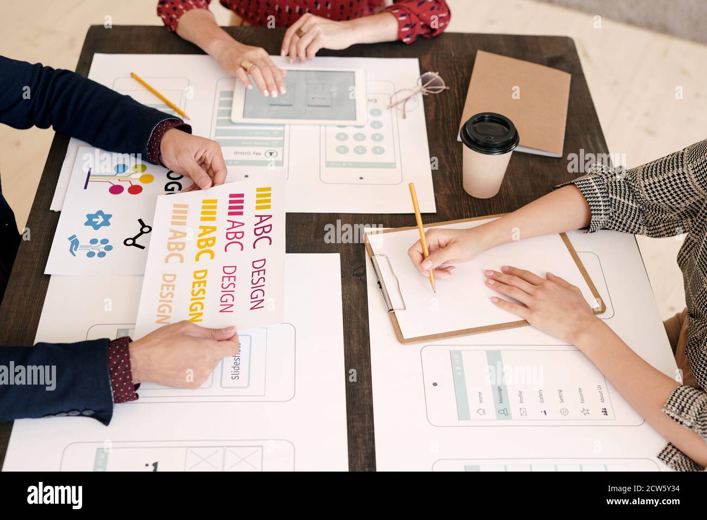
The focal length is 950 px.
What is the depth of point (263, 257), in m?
1.397
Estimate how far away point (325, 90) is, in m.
1.660
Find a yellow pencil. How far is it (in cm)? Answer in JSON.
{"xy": [421, 233], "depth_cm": 138.7}
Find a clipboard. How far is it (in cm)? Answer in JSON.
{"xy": [396, 290], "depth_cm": 140.0}
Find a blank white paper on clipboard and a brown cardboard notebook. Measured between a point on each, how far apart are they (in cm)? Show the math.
Blank white paper on clipboard: pixel (464, 282), depth ≈ 142.1 cm
Brown cardboard notebook: pixel (521, 100), depth ≈ 165.7 cm
Offset in the image plane ≈ 33.7 cm
Depth offset = 165.7 - 142.1 = 23.6 cm
Total distance = sqrt(offset in the image plane^2 + depth offset^2) = sqrt(33.7^2 + 23.6^2) = 41.1 cm
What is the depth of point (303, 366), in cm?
132.4
